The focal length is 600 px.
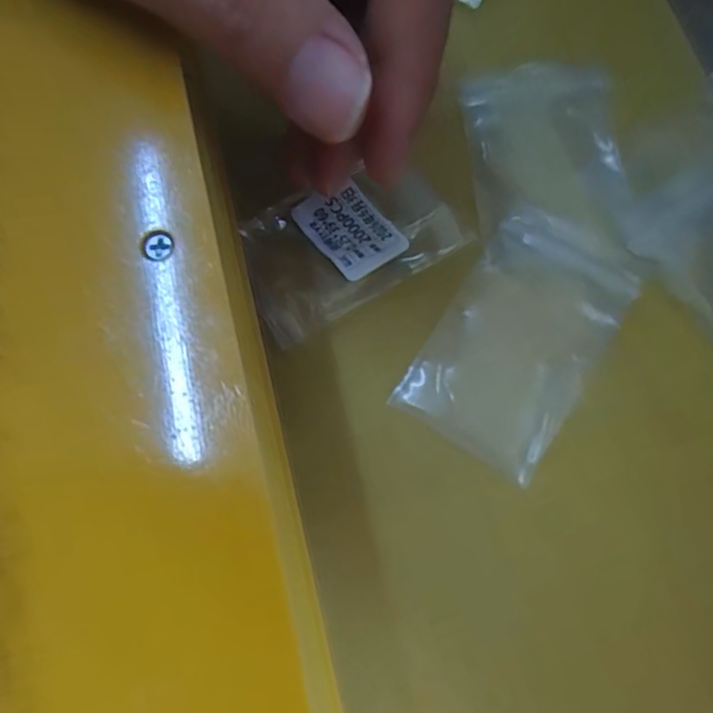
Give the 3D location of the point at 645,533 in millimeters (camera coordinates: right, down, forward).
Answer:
(67, 41, 139)

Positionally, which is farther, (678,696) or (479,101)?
(479,101)

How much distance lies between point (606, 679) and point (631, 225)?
0.358 ft

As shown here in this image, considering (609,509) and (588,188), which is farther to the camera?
(588,188)

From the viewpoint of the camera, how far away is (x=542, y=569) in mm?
138

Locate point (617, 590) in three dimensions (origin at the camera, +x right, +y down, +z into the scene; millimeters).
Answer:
(59, 53, 137)

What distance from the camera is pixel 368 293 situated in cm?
15.7

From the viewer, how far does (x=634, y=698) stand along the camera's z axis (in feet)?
0.431

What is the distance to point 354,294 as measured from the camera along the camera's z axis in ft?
0.515

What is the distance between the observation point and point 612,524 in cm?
13.9

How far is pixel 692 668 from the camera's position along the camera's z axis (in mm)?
132

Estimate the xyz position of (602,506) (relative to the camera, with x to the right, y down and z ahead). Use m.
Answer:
(0.057, 0.035, 0.140)

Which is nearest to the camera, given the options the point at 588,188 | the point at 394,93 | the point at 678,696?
the point at 394,93

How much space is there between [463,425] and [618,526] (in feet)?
0.138

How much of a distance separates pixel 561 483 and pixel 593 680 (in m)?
0.043

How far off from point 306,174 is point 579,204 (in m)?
0.074

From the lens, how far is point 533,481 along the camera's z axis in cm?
14.1

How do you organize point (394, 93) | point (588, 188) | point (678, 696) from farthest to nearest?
point (588, 188)
point (678, 696)
point (394, 93)

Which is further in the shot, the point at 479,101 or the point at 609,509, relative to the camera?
the point at 479,101

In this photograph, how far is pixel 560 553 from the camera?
0.454 ft

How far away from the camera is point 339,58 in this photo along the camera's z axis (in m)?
0.094

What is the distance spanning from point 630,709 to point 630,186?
12.7cm
